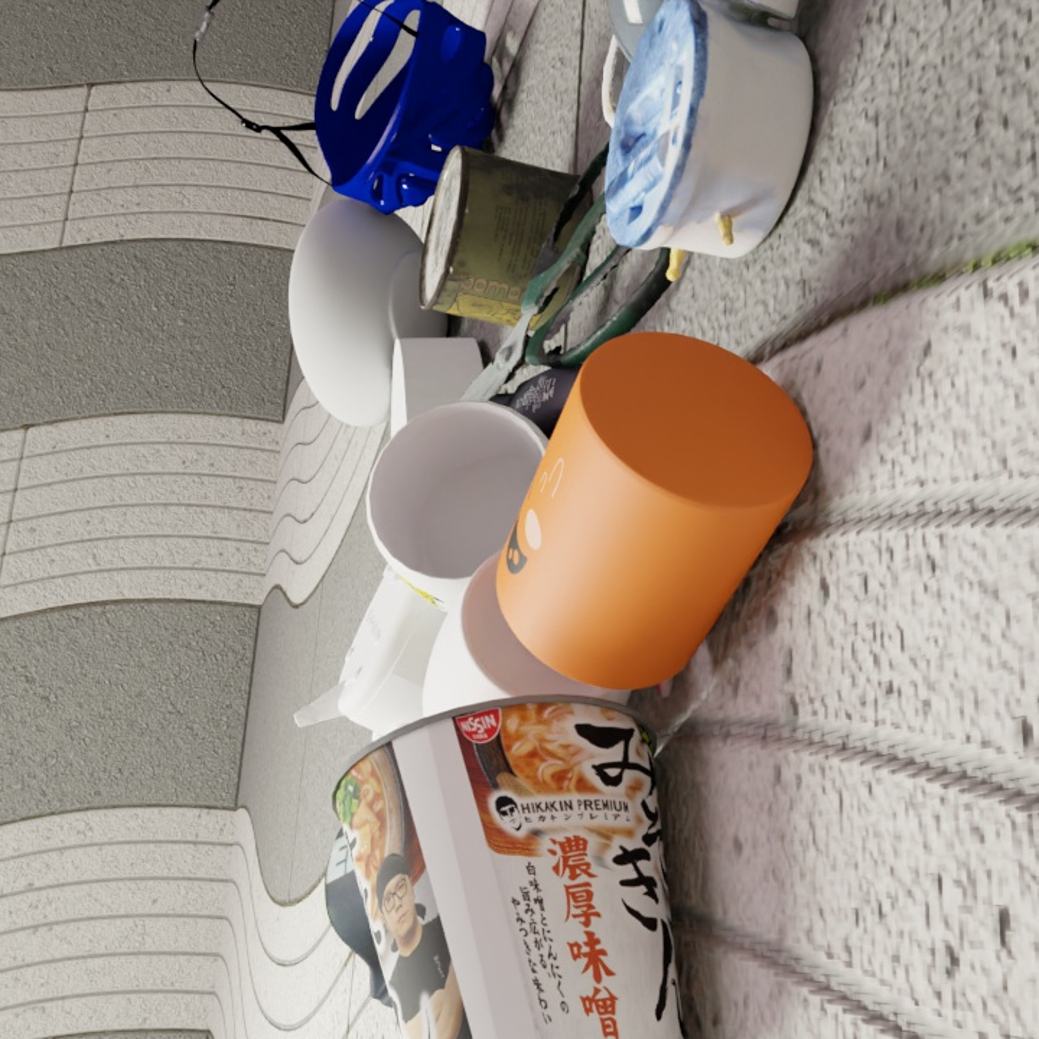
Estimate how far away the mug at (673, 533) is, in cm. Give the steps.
Edge pixels: (722, 348), (580, 682)
True span ≈ 12.5 cm
Span in pixels = sqrt((722 - 580)^2 + (682 - 348)^2) = 363 px
Focal length ≈ 1320 px
Depth = focal length * true span / span in pixels = 1320 * 12.5 / 363 = 45.5 cm
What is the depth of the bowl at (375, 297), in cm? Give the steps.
Edge pixels: (360, 201), (360, 426)
True span ≈ 17.5 cm
Span in pixels = 426 - 201 = 225 px
Depth = focal length * true span / span in pixels = 1320 * 17.5 / 225 = 102.7 cm
